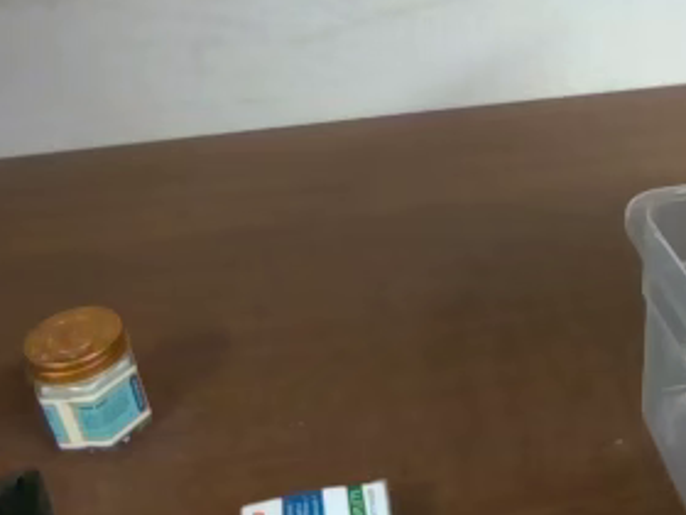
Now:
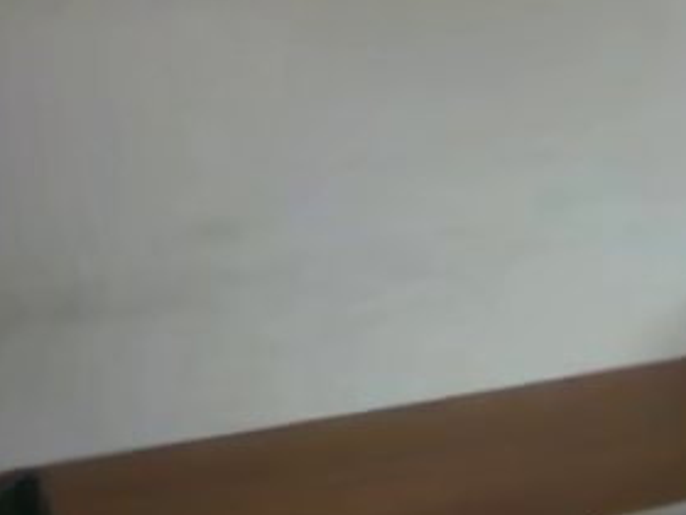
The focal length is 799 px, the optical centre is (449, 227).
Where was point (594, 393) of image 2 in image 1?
[624, 111]
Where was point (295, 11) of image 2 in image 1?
out of view
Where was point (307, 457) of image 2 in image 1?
[315, 160]
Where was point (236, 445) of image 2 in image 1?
[240, 147]
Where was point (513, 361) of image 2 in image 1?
[539, 74]
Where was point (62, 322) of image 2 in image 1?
[42, 1]
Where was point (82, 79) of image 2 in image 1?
out of view
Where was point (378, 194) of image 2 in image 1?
out of view
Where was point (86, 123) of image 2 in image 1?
out of view
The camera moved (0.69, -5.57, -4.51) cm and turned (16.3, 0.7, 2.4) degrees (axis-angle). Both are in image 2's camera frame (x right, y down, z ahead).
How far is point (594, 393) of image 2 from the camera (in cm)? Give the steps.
In image 1: (624, 111)
Lens distortion: small
Without the rotation = (624, 111) rotated by (-16.3, -0.7, -2.4) degrees = (613, 333)
Shift in y = 333 - 393 = -60 px
Pixels from centre = 333 - 227 = 106 px
Depth = (focal length * move down - pixels from centre * move ahead) / shift = (799 * (-5.57) - 106 * (-4.51)) / (-60) = (-4450.43 - (-478.06)) / (-60) = -3972.37 / (-60) = 66.2 cm
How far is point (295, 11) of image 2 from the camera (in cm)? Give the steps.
In image 1: out of view, so can't triangulate
Estimated depth ~ 57.1 cm
